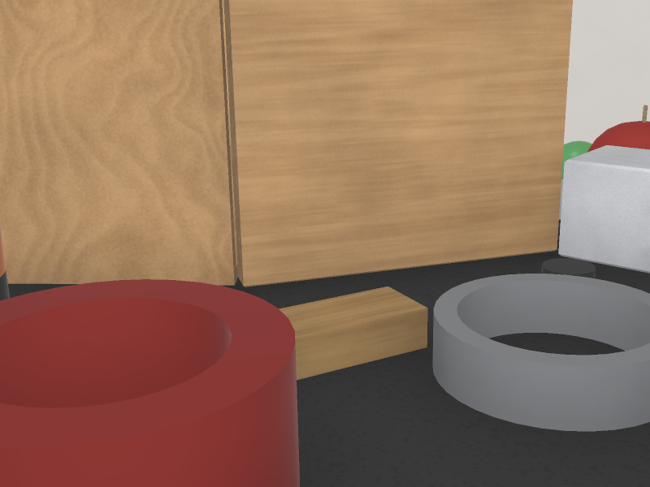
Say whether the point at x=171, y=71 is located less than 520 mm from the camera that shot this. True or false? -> true
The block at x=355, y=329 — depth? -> 332 mm
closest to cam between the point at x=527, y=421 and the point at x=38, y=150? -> the point at x=527, y=421
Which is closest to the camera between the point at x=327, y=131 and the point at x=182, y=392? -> the point at x=182, y=392
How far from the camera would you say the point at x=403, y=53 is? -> 410 mm
